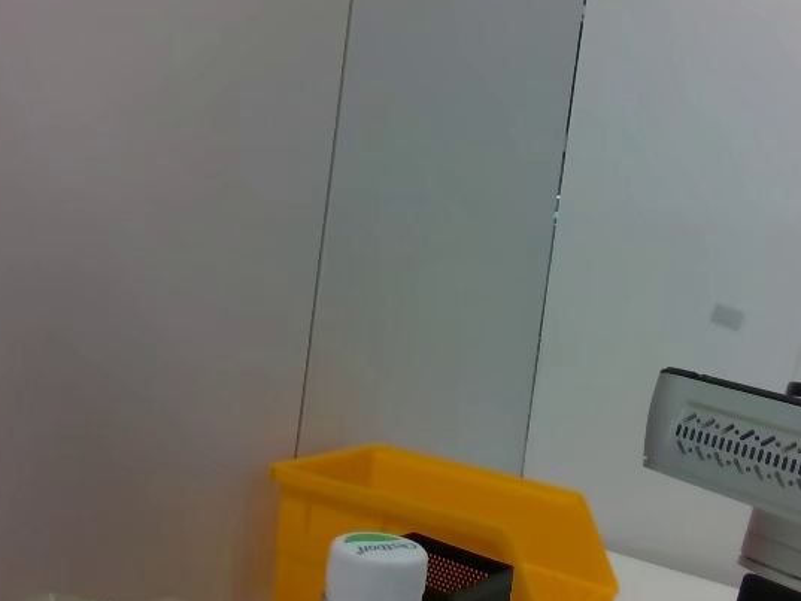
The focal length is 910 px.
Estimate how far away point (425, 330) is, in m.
0.813
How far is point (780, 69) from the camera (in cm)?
90.1
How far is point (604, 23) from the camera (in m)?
0.979
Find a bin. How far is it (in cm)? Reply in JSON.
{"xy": [446, 512], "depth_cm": 56.2}
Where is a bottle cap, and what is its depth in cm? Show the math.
Location: (375, 557)
Edge pixels: (328, 571), (423, 580)
Size in pixels = sqrt((423 - 328)^2 + (580 - 571)^2) = 95 px
Physical size: about 3.0 cm
Distance from the camera = focal length * physical size / size in pixels = 910 * 3.0 / 95 = 28.7 cm
